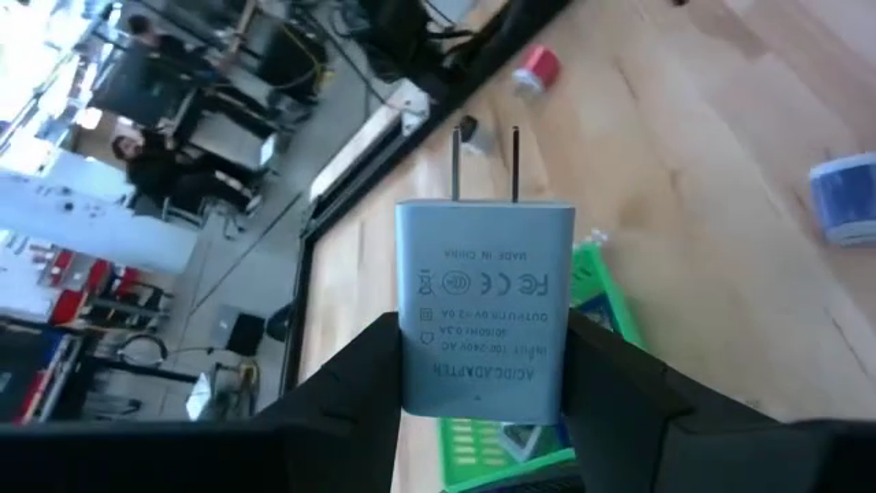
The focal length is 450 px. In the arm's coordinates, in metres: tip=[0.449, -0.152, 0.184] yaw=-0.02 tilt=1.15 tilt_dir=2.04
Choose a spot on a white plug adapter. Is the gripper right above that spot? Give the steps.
White plug adapter: at (482, 274)
Spot straight below the gripper: (482, 328)
Error right in the image: about 0.016 m
Error up in the image: about 0.001 m
Image right, in the arm's axes = (cos(yaw), sin(yaw)) = (cos(-0.02), sin(-0.02)) = (1.000, -0.020)
Image up, in the arm's axes = (-sin(yaw), cos(yaw)) = (0.020, 1.000)
Move = error right * image right + error up * image up = 0.016 * (1.000, -0.020) + 0.001 * (0.020, 1.000) = (0.016, 0.001) m
Target = tip + move = (0.449, -0.152) + (0.016, 0.001) = (0.465, -0.151) m
Distance to move = sqrt(0.016^2 + 0.001^2) = 0.016 m
Lined up (within 0.02 m)? 0.016 < 0.02, so yes
